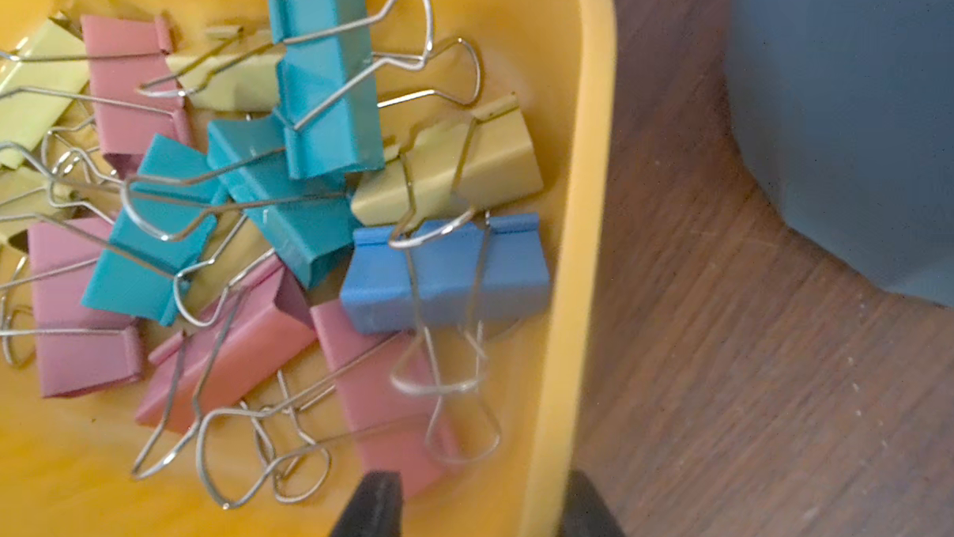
- Suppose the picture is mirrored left-to-right. Is the teal binder clip at pixel <303, 215> then to the right or left of the yellow binder clip at pixel <471, 160>?
- Right
- Tallying items from right to left across the image, does the yellow binder clip at pixel <471, 160> get tallied before the teal binder clip at pixel <303, 215>?
- Yes
